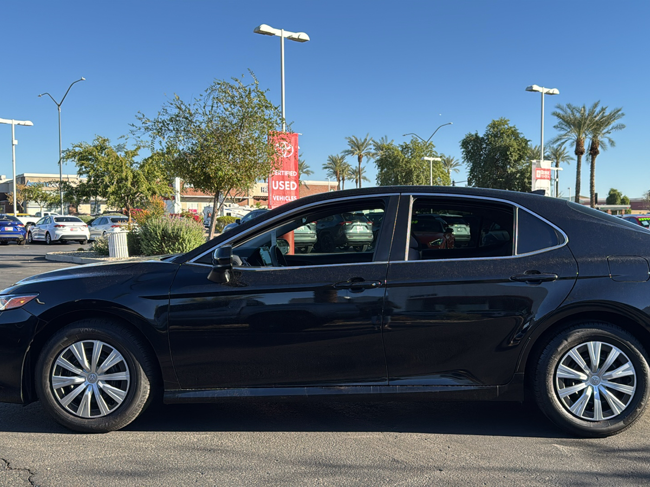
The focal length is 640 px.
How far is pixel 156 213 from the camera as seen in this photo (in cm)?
2324

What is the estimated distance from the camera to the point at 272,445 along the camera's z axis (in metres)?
4.11

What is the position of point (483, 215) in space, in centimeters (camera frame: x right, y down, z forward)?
(110, -20, 438)

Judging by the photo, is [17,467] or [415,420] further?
[415,420]

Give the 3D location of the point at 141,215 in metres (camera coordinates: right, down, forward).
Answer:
(-6.52, -1.01, 23.37)

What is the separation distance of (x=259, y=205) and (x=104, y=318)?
62549 mm

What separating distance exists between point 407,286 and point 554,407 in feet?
4.03

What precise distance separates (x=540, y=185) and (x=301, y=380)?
18.5 metres

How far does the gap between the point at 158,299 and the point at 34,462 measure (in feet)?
3.84

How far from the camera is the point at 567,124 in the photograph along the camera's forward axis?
134 feet

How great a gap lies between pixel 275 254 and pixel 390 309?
1.07 meters

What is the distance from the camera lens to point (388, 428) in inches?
174

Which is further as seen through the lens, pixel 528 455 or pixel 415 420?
pixel 415 420

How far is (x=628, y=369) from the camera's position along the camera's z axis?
4.00 m

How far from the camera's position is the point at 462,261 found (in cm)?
413

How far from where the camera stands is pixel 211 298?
416 centimetres

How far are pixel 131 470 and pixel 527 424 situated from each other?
2.60 metres

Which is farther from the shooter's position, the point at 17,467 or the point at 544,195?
the point at 544,195

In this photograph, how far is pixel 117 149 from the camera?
41.3 metres

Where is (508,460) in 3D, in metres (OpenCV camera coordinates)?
(1.09, 1.29, 3.75)

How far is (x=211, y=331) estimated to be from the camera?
415 centimetres
